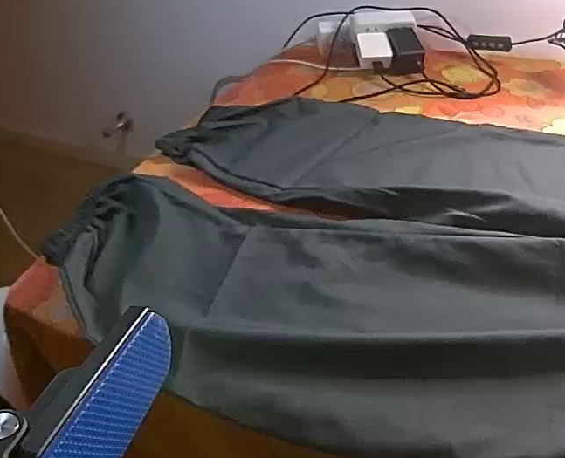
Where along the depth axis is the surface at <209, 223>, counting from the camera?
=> Approximately 47.7 cm.
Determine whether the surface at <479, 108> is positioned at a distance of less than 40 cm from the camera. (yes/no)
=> no
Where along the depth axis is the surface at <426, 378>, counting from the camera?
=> It's 31.8 cm away.
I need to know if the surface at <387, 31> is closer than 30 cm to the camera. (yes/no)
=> no
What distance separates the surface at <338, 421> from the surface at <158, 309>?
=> 16.3 cm or so.
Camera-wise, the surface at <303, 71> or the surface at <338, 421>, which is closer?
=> Should be the surface at <338, 421>.
